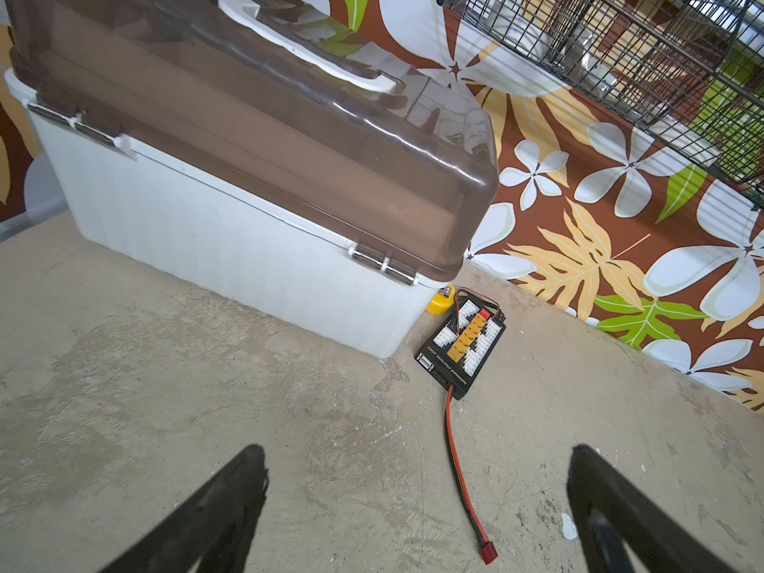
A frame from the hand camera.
### the black connector board how wide
(A) 6.7 centimeters
(B) 4.6 centimeters
(A) 6.7 centimeters

### Which has more distance from the camera: the red plug at 488,552 or the brown lid?
(A) the red plug
(B) the brown lid
(A) the red plug

### What distance separates the black connector board from the camera?
(A) 17.2 centimeters
(B) 35.7 centimeters
(B) 35.7 centimeters

